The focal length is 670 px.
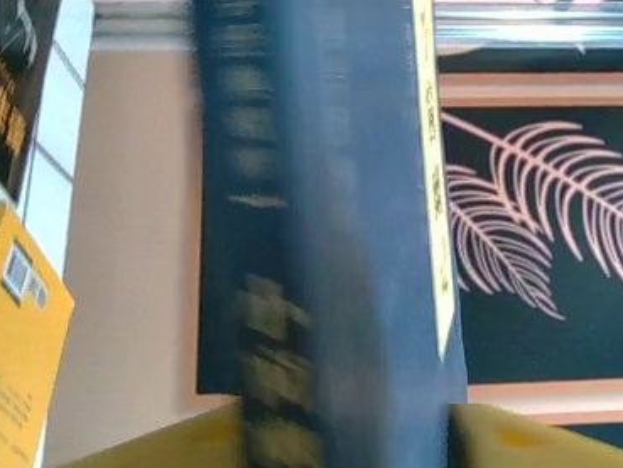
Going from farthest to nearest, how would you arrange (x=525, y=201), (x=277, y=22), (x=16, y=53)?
1. (x=525, y=201)
2. (x=16, y=53)
3. (x=277, y=22)

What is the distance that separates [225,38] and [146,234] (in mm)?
658

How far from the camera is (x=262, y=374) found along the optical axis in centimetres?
7.5

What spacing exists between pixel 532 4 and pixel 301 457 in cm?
78.3

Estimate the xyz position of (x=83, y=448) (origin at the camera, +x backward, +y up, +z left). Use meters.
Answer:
(-0.646, -0.199, 0.211)

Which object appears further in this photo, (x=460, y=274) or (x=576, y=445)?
(x=460, y=274)

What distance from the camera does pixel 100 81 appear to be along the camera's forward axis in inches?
29.64

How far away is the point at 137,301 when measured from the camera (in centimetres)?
68.8

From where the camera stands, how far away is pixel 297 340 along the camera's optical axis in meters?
0.07

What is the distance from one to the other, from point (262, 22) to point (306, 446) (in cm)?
4.5

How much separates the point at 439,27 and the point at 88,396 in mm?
544

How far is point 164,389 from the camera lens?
66.8 centimetres

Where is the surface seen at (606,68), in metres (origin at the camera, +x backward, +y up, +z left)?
(-0.764, 0.197, -0.352)

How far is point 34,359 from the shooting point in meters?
0.51

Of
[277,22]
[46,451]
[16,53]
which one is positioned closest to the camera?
[277,22]

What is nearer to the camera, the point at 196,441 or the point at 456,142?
the point at 196,441

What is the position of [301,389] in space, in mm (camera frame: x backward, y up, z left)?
(-73, -17, 1)

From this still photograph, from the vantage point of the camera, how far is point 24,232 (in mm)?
506

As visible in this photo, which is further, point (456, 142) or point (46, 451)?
point (456, 142)

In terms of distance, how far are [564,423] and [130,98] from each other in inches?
22.62

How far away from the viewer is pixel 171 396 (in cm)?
66.7

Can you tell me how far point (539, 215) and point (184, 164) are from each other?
392 millimetres

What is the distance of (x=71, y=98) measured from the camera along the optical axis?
0.64 metres
